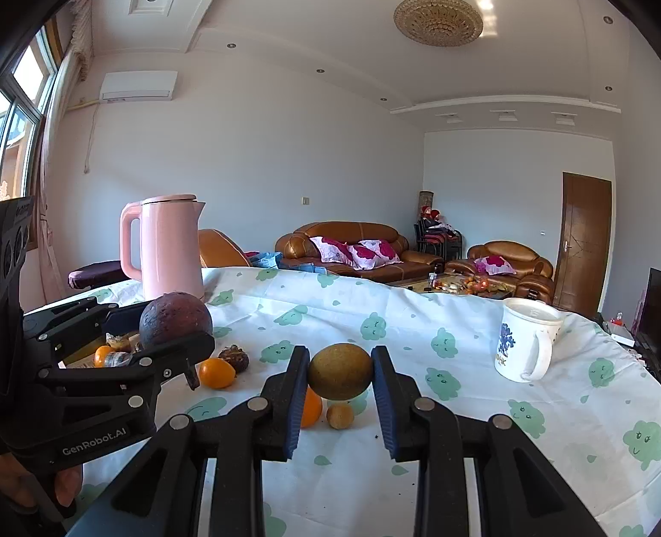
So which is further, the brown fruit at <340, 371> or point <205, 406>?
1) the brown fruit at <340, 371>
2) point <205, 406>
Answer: 2)
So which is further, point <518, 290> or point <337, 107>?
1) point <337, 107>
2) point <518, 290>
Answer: 1)
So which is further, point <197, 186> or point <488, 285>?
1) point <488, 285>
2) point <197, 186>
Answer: 2)
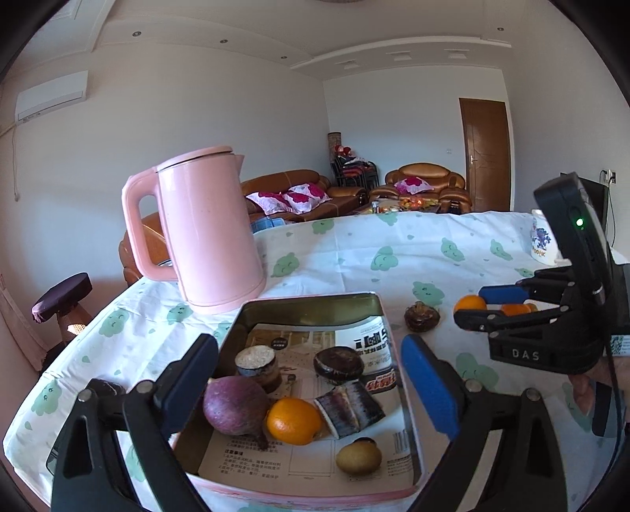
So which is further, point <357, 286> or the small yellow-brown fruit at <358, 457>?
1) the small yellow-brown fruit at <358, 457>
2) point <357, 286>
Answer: 2)
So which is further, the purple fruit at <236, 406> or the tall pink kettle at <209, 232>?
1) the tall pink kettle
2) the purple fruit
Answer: 1)
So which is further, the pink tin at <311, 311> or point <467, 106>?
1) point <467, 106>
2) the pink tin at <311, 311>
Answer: 1)
